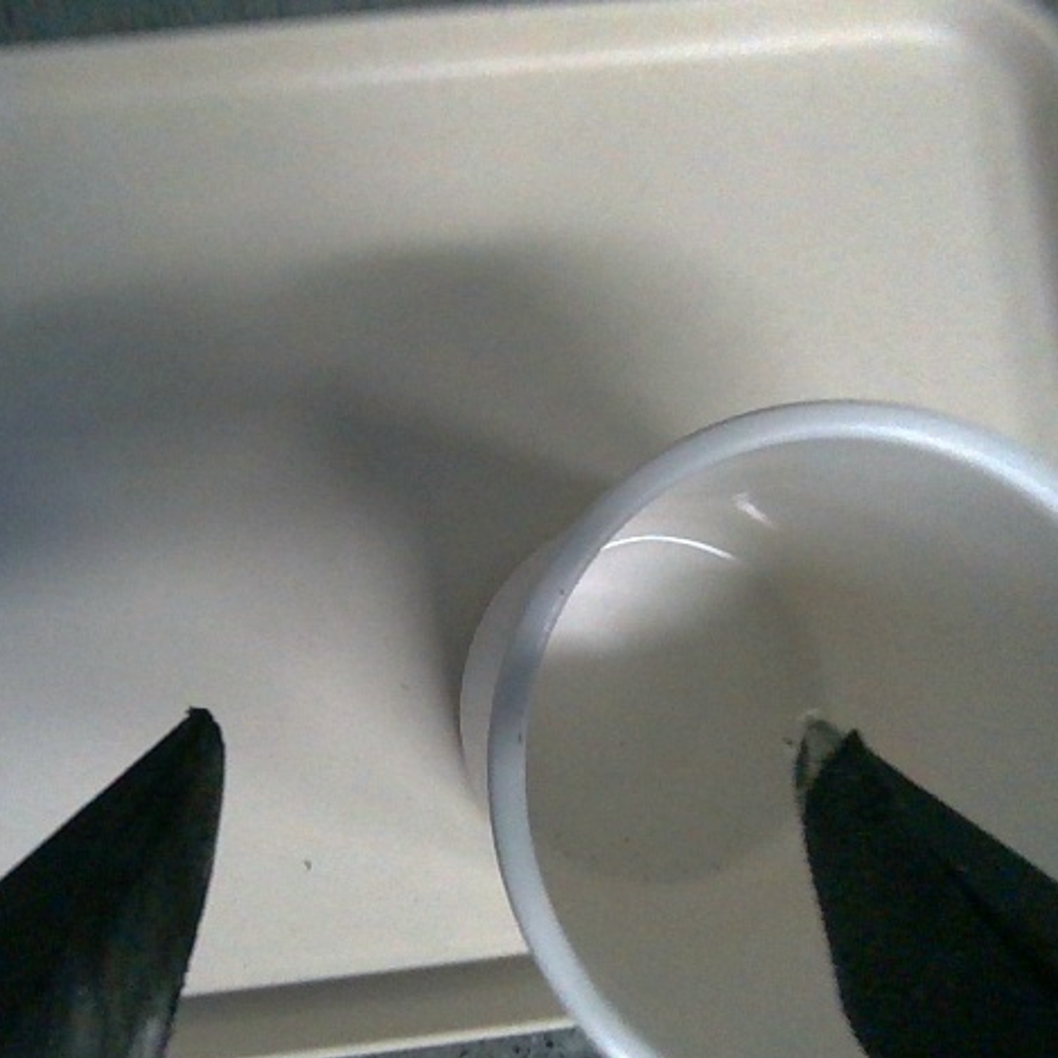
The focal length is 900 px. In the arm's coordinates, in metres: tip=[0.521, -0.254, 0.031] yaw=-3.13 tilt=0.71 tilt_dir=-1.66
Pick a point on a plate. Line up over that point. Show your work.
Plate: at (152, 337)
Spot straight below the gripper: (499, 744)
Gap right in the image: about -0.058 m
Gap up in the image: about 0.081 m
Image right, in the arm's axes = (cos(yaw), sin(yaw)) = (cos(-3.13), sin(-3.13)) = (-1.000, -0.012)
Image up, in the arm's axes = (-sin(yaw), cos(yaw)) = (0.012, -1.000)
Move = gap right * image right + gap up * image up = -0.058 * (-1.000, -0.012) + 0.081 * (0.012, -1.000) = (0.059, -0.080) m
Target = tip + move = (0.521, -0.254) + (0.059, -0.080) = (0.580, -0.334) m
Length of the move = sqrt(0.059^2 + (-0.080)^2) = 0.099 m
Lined up before the move (within 0.02 m)? 0.099 >= 0.02, so no
